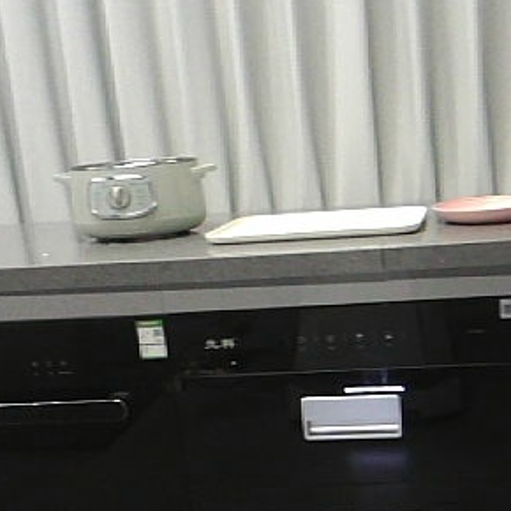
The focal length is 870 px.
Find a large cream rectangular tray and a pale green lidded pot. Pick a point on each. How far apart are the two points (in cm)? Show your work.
Large cream rectangular tray: at (318, 224), depth: about 167.0 cm
Pale green lidded pot: at (133, 196), depth: about 162.3 cm
Difference in the image plane: about 34.3 cm
Depth difference = 167.0 - 162.3 = 4.7 cm
Straight-line distance = sqrt(difference in the image plane^2 + depth difference^2) = sqrt(34.3^2 + 4.7^2) = 34.6 cm
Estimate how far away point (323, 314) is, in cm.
136.3
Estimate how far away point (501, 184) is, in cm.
193.6
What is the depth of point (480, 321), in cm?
134.6
